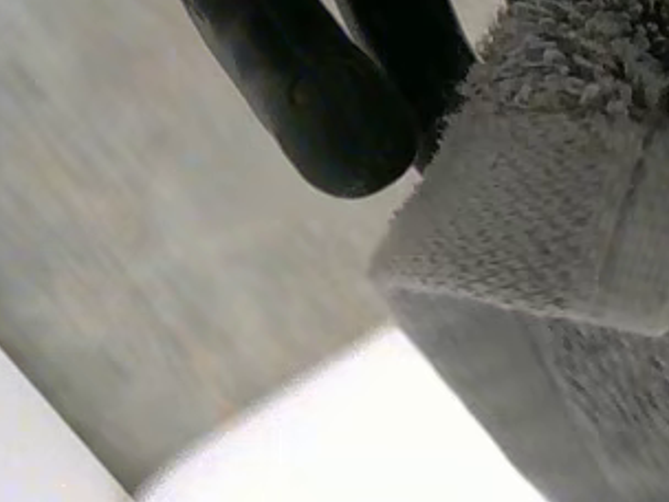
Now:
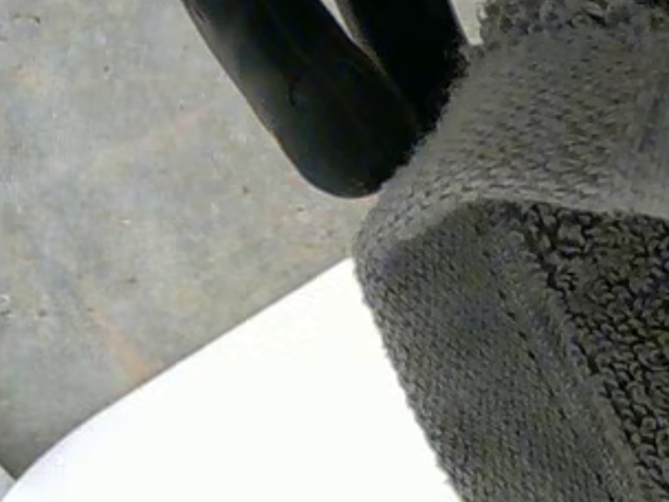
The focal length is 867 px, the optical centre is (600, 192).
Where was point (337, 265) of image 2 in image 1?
[385, 326]
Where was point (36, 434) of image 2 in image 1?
[147, 463]
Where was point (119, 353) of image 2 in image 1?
[214, 398]
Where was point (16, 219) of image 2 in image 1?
[140, 293]
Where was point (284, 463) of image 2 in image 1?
[365, 478]
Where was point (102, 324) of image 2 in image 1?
[201, 375]
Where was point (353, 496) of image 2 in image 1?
[421, 499]
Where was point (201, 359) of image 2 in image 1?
[279, 403]
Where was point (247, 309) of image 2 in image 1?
[314, 362]
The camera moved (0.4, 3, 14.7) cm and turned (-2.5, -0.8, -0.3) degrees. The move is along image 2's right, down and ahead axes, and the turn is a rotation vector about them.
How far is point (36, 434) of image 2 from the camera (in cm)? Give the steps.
In image 1: (147, 463)
Lens distortion: too large to triangulate
Depth ≈ 50.2 cm
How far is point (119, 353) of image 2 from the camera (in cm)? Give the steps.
In image 1: (214, 398)
Lens distortion: small
With the camera's turn undone = (214, 398) rotated by (2.5, 0.8, 0.3) degrees = (231, 355)
Disparity in x = 231 - 119 = 112 px
Pixels from centre = 231 - 600 = -369 px
Depth = (focal length · move right - pixels from centre · move ahead) / disparity = (867 · 0.4 - (-369) · 14.7) / 112 = (346.8 - (-5424.3)) / 112 = 5771.1 / 112 = 51.5 cm
